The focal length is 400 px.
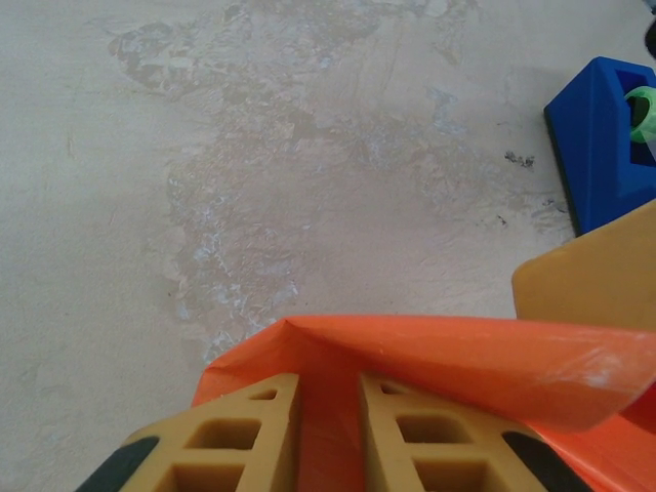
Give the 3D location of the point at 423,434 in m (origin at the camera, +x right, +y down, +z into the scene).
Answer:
(0.018, 0.035, 0.073)

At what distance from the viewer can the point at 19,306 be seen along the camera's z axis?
0.225m

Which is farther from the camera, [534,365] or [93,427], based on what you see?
[93,427]

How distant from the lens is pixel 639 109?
314 millimetres

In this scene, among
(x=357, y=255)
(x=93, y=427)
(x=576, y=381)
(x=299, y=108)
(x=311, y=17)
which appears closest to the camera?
(x=576, y=381)

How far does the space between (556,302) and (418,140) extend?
0.279 meters

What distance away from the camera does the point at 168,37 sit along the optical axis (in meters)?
0.335

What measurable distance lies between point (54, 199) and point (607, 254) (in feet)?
0.959

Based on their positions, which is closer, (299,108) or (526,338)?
(526,338)

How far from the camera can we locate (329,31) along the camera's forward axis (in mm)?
381

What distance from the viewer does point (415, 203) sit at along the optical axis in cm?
31.5

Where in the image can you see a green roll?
(644, 112)

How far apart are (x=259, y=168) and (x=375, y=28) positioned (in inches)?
8.36

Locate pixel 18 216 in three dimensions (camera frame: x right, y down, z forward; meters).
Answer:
(-0.190, -0.017, 0.246)

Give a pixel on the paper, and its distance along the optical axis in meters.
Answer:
(452, 359), 0.075 meters

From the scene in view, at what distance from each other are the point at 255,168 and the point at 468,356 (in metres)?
0.249

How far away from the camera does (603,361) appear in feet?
0.219

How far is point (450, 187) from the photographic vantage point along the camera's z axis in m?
0.329

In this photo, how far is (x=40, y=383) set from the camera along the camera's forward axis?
211 mm
